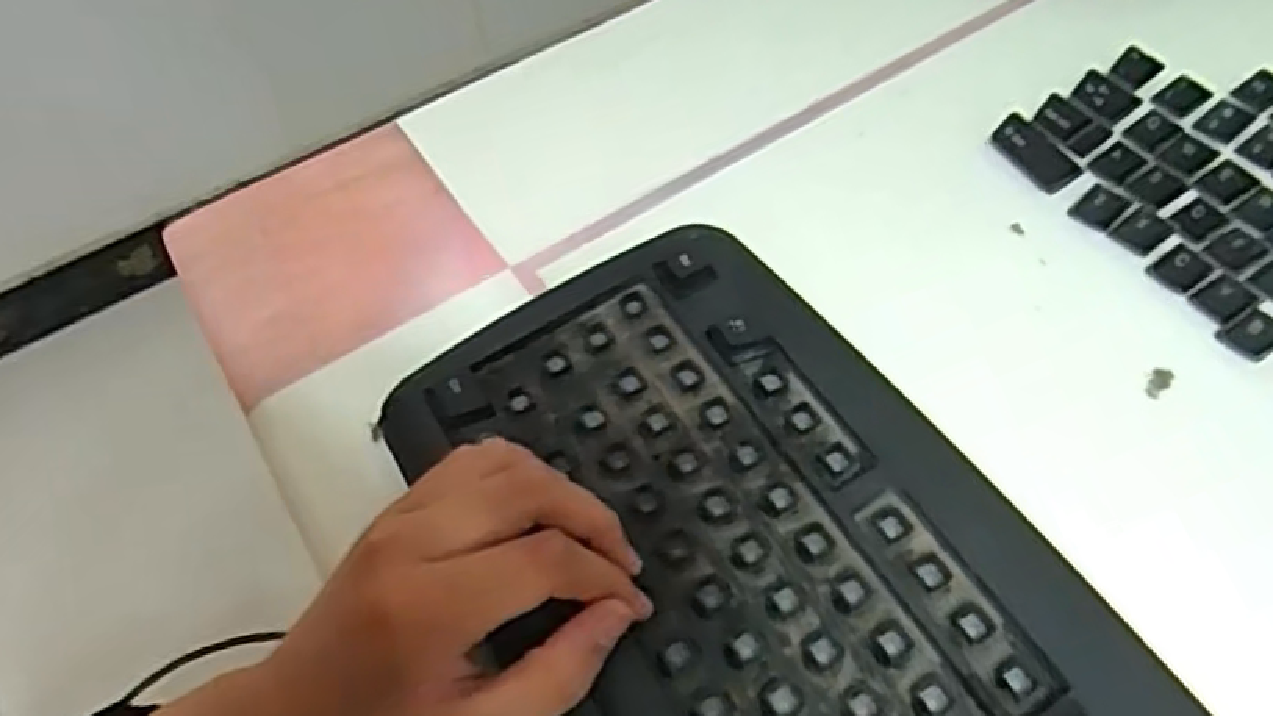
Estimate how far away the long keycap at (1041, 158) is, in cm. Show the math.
Endpoints: (1002, 121), (1070, 183)
Actual size ≈ 4.1 cm
Size in the image = √((1070 − 1002)² + (183 − 121)²) = 92 px
Focal length ≈ 990 px
Distance = focal length × actual size ÷ size in the image = 990 × 4.1 ÷ 92 = 44.1 cm
